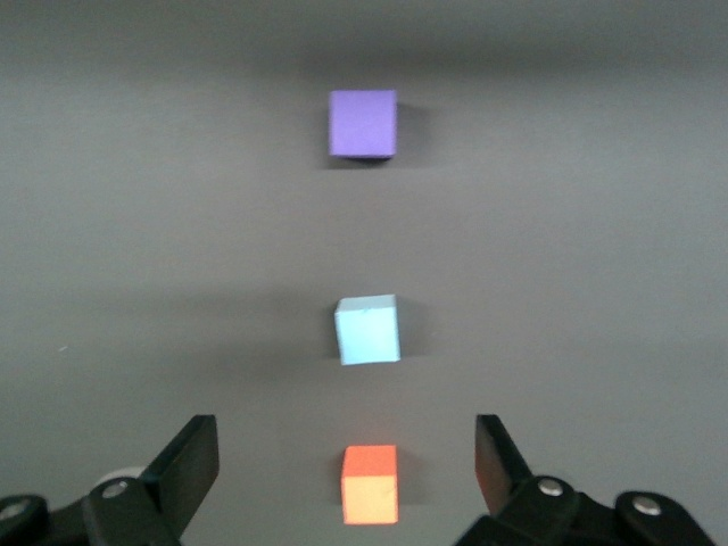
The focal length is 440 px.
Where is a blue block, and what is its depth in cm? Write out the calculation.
Position in the image: (369, 329)
Edge pixels: (336, 332), (398, 327)
Size in the image = sqrt((398 - 336)^2 + (332 - 327)^2) = 62 px
Physical size: about 6.6 cm
Depth = focal length * physical size / size in the image = 440 * 6.6 / 62 = 46.8 cm
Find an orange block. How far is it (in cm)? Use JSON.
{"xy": [371, 485], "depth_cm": 50.1}
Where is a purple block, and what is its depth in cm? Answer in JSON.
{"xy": [364, 123], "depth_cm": 42.3}
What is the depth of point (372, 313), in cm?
45.9
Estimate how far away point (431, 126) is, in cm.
47.9
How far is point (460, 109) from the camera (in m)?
0.475
